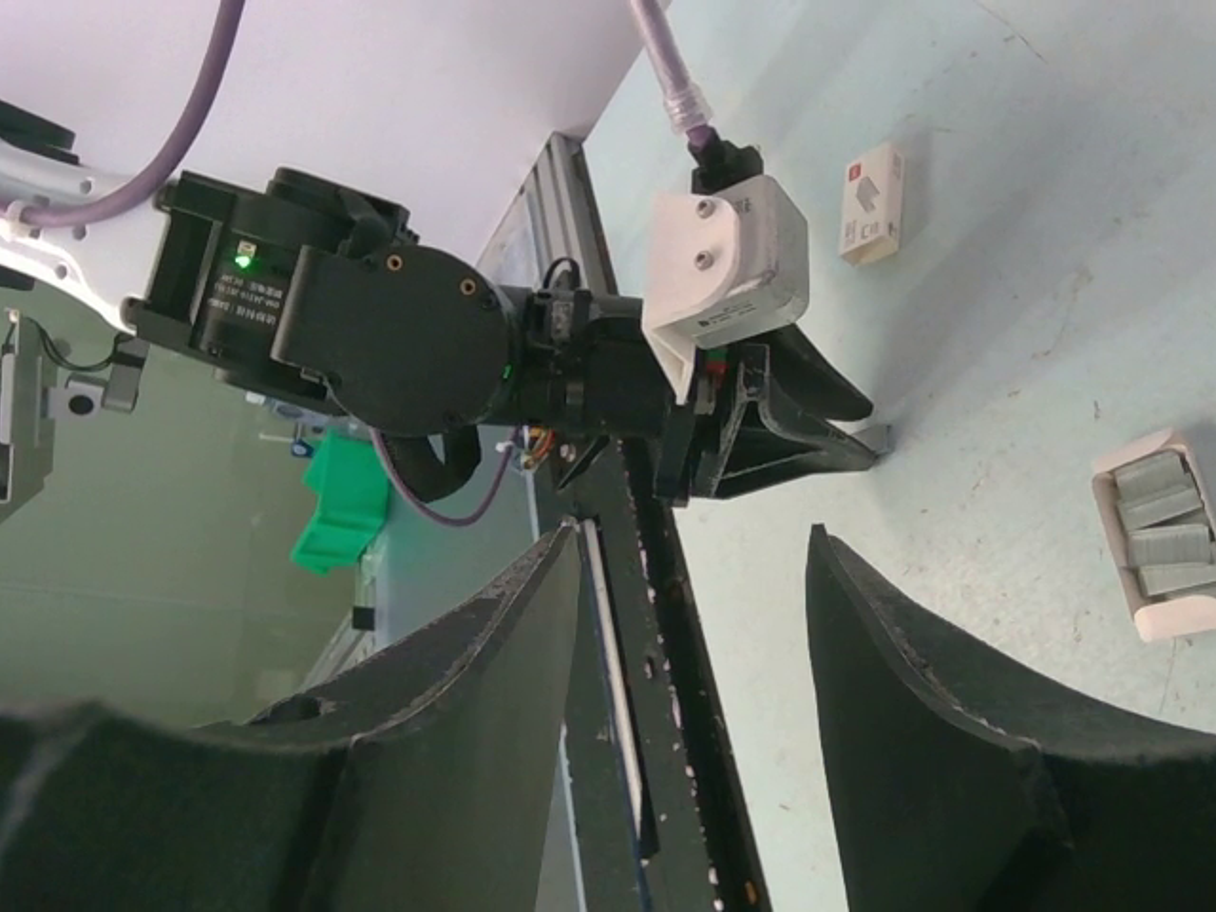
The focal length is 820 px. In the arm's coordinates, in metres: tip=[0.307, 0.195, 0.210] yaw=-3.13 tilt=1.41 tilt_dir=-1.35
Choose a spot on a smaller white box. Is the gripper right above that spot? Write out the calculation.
Smaller white box: at (873, 185)
Going straight down, the gripper lands at: (1175, 664)
Gap right in the picture: about -0.083 m
Gap up in the picture: about 0.245 m
Picture right, in the arm's axes = (cos(yaw), sin(yaw)) = (cos(-3.13), sin(-3.13)) = (-1.000, -0.012)
Picture up, in the arm's axes = (-sin(yaw), cos(yaw)) = (0.012, -1.000)
Move = gap right * picture right + gap up * picture up = -0.083 * (-1.000, -0.012) + 0.245 * (0.012, -1.000) = (0.086, -0.244) m
New position = tip + move = (0.307, 0.195) + (0.086, -0.244) = (0.393, -0.049) m
Length of the move = sqrt(0.086^2 + (-0.244)^2) = 0.259 m
Lined up (within 0.02 m)? 0.259 >= 0.02, so no
